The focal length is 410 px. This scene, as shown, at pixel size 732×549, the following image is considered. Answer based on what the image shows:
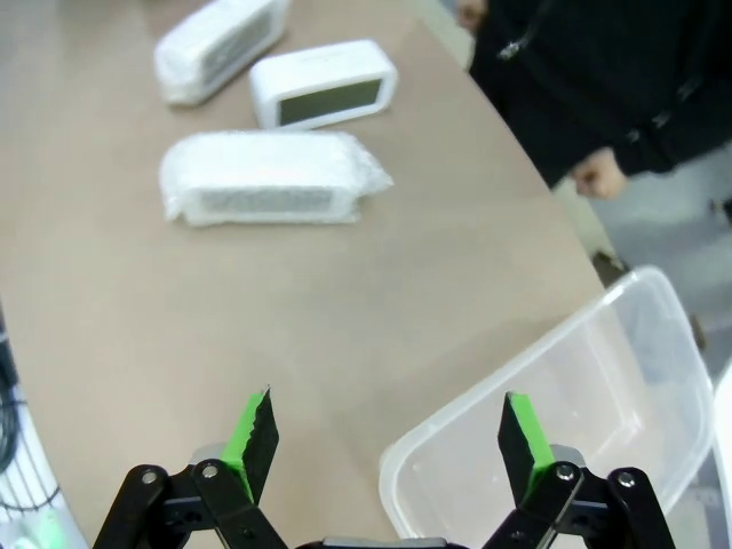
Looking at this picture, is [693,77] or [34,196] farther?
[693,77]

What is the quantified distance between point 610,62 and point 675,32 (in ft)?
0.356

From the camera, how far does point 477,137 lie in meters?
0.447

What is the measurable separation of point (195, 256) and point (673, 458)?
0.540m

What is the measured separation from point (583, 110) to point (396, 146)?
0.318 m

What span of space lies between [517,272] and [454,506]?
239mm

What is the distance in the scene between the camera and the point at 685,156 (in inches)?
17.79

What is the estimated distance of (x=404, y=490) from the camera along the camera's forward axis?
1.081 feet

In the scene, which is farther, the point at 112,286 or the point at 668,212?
the point at 668,212

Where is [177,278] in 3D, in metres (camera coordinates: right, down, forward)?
(-0.167, -0.006, 0.341)

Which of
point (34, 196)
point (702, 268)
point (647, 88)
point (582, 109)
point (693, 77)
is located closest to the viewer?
point (34, 196)

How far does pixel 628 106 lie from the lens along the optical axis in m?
0.456

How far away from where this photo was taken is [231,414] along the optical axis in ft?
1.051

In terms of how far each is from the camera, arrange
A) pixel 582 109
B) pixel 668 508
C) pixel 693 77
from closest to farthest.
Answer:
pixel 668 508 < pixel 693 77 < pixel 582 109

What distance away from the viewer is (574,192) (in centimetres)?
158.7

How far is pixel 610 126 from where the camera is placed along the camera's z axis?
0.507 m

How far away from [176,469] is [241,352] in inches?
4.63

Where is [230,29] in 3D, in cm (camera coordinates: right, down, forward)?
(-13.3, -24.9, 33.4)

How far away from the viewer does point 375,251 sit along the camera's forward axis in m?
0.384

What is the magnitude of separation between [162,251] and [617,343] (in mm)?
487

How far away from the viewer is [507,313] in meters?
0.394

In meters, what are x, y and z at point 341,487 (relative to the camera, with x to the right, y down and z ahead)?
(-0.021, 0.172, 0.321)

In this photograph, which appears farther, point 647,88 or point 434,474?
point 647,88
